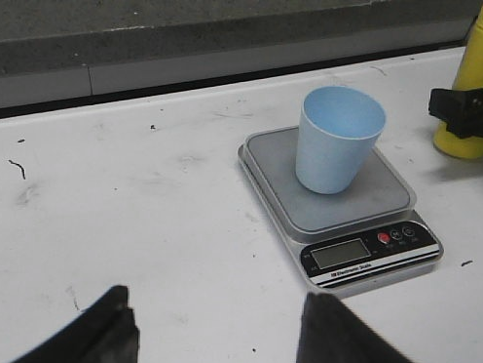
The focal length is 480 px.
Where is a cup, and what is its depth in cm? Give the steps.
Position in the image: (341, 122)
Endpoints: (307, 187), (355, 89)
Apparent span = sqrt((355 - 307)^2 + (187 - 89)^2) = 109 px
Physical span: about 10.1 cm
Depth = focal length * physical span / apparent span = 480 * 10.1 / 109 = 44.5 cm
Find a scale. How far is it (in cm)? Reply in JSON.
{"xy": [358, 239], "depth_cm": 45.7}
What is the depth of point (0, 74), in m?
0.520
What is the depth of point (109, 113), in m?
0.582
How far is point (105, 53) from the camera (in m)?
0.543
